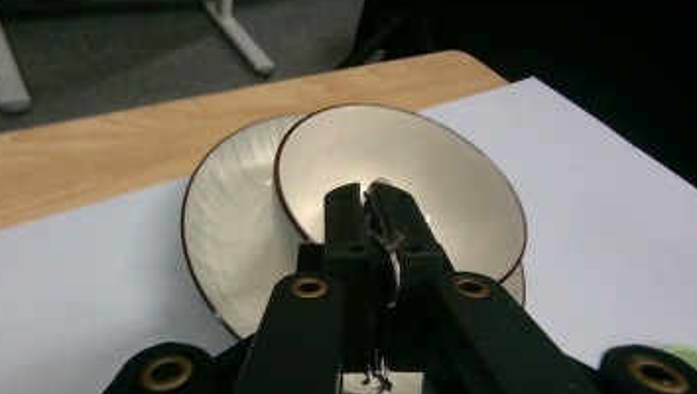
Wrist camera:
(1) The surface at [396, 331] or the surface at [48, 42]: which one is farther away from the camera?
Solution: The surface at [48, 42].
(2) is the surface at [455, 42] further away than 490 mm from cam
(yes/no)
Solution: Yes.
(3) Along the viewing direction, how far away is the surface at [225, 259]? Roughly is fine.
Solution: 204 mm.
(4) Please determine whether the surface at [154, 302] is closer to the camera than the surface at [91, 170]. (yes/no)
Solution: Yes.
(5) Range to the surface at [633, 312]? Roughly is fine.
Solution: 282 mm.
